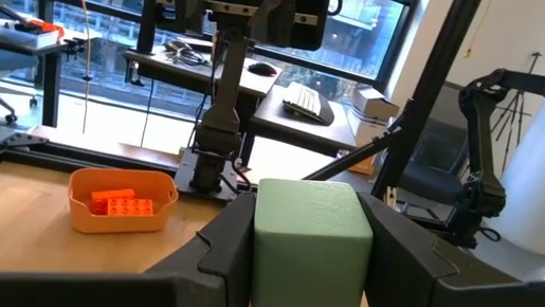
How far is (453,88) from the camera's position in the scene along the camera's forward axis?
2282mm

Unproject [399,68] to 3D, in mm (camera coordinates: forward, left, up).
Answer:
(3311, -1243, 835)

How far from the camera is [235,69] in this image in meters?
0.681

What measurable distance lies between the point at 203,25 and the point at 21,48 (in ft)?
5.393

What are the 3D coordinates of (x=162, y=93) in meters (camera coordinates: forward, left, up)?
(3.143, 1.010, 0.551)

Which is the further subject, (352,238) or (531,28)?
(531,28)

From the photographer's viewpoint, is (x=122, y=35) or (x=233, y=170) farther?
(x=122, y=35)

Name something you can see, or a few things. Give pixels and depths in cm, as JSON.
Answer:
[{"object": "orange tub", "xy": [122, 198], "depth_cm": 55.3}, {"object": "mint-green block", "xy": [311, 251], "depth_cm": 8.2}]

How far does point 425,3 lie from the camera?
3077 millimetres

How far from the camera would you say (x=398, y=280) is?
0.072 metres

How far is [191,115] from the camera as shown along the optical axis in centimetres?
320.4

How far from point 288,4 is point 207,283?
13.20 inches

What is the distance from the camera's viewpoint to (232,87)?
2.199ft

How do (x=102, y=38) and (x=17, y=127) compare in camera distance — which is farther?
(x=102, y=38)

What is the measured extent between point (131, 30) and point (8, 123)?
1.275m

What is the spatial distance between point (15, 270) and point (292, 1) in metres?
0.453

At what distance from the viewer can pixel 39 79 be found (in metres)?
2.952

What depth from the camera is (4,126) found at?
2.421 m
